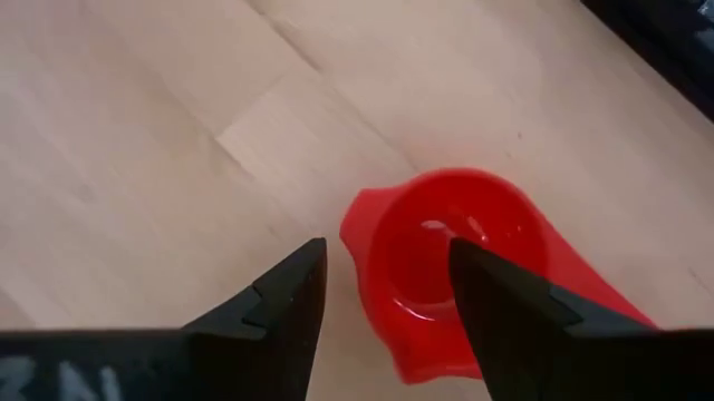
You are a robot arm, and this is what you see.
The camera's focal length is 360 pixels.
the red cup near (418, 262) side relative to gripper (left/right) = Right.
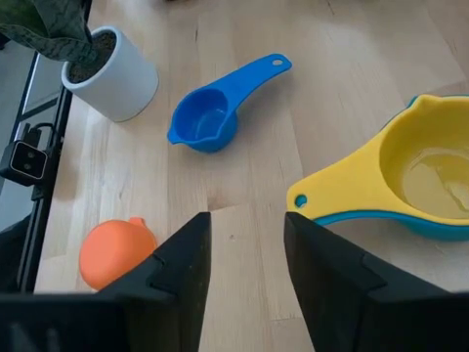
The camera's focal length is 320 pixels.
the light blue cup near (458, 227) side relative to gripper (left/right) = Right.
